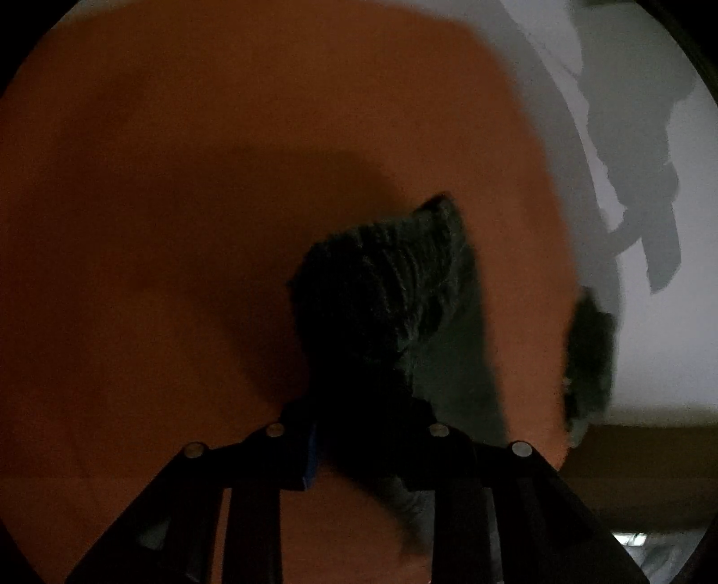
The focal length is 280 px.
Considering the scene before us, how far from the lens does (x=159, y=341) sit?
0.419 feet

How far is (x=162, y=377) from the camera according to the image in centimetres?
12.6

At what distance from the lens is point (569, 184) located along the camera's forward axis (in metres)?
0.61

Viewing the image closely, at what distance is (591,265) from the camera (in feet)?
2.28

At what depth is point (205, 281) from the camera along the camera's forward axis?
0.480 ft

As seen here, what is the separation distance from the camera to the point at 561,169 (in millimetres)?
599

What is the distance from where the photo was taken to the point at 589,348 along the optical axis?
1.821 ft
